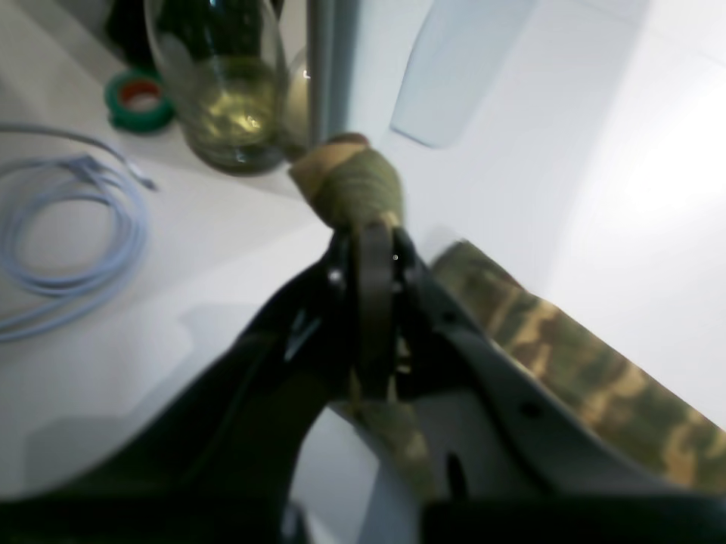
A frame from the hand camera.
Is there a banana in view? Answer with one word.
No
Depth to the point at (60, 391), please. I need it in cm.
25.9
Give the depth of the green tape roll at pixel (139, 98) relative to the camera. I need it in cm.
33.8
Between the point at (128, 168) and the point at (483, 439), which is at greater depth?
point at (128, 168)
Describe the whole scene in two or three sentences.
A dark gripper reaches over a white surface, with camouflage-patterned fabric bunched up at its tips and more of the fabric lying to the right. On the left are a coiled pale cable, a green ring that looks like a roll of tape, and a clear glass container with some yellowish content. Another clear, pale object lies near the top, and shadows fall across the surface.
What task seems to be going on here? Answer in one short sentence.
The gripper seems to be lifting or moving a piece of camouflage-patterned cloth.
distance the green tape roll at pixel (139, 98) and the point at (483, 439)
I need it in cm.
37.9
